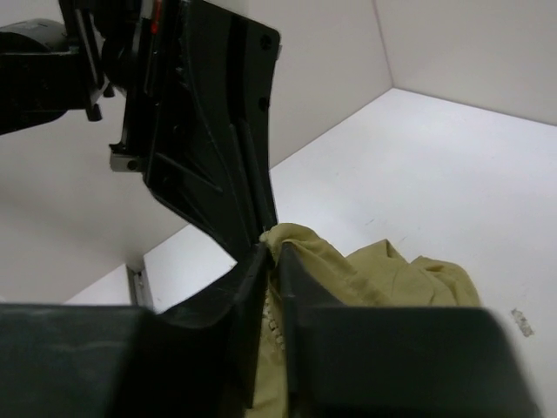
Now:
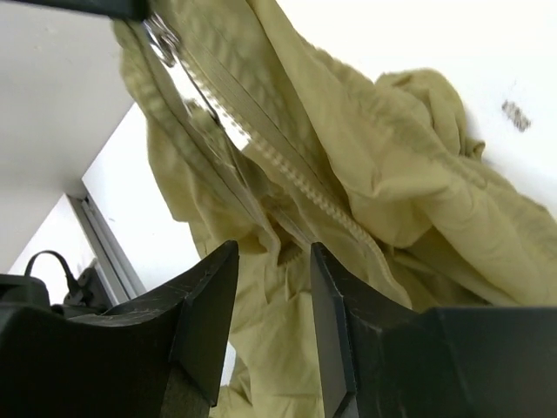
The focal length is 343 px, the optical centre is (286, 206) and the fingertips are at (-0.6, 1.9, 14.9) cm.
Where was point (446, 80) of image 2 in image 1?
[469, 278]
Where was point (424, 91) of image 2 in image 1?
[451, 281]
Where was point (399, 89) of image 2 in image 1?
[430, 274]
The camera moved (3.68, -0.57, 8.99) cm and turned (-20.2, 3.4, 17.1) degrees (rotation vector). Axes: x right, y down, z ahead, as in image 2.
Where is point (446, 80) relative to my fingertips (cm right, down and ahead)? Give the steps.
Same point in image 1: (469, 278)
Lens distortion: small
Corrected for the turn = (469, 278) rotated by (20.2, -3.4, -17.1) degrees = (441, 104)
Disparity in y = 104 - 80 = 24 px
Pixels from centre = 104 - 206 = -102 px
Depth = (focal length * move down - pixels from centre * move ahead) / disparity = (343 * (-0.57) - (-102) * 8.99) / 24 = (-195.51 - (-916.98)) / 24 = 721.47 / 24 = 30.1 cm
Right of the camera ≈ 14.2 cm
Down from the camera ≈ -11.2 cm
From the fingertips = (right, down, depth) - fingertips = (14.2, -11.2, 30.1) - (-0.6, 1.9, 14.9) = (14.8, -13.1, 15.2) cm
Between the fingers? no
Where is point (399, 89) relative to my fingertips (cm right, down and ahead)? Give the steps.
Same point in image 1: (430, 274)
Lens distortion: small
Corrected for the turn = (430, 274) rotated by (20.2, -3.4, -17.1) degrees = (404, 111)
Disparity in y = 111 - 89 = 22 px
Pixels from centre = 111 - 206 = -95 px
Depth = (focal length * move down - pixels from centre * move ahead) / disparity = (343 * (-0.57) - (-95) * 8.99) / 22 = (-195.51 - (-854.05)) / 22 = 658.54 / 22 = 29.9 cm
Right of the camera = (x - centre x) * depth / focal length = (399 - 286) * 29.9 / 343 = 9.9 cm
Down from the camera = (y - centre y) * depth / focal length = (89 - 206) * 29.9 / 343 = -10.2 cm
From the fingertips = (right, down, depth) - fingertips = (9.9, -10.2, 29.9) - (-0.6, 1.9, 14.9) = (10.5, -12.1, 15.0) cm
Between the fingers? no
